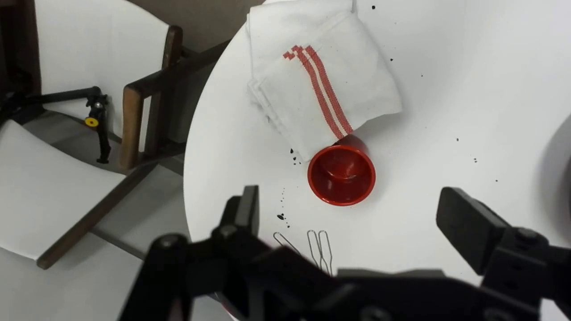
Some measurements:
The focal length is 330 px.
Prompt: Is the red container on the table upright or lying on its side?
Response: Upright

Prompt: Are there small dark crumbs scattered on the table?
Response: Yes, small dark crumbs are scattered on the table.

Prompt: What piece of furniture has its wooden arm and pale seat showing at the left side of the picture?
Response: A chair

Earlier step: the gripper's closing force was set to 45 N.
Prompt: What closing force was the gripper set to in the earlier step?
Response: 45 N

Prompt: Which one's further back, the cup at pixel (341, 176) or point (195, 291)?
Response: the cup at pixel (341, 176)

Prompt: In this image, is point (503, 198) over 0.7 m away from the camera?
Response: no

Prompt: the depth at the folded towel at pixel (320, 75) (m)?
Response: about 0.449 m

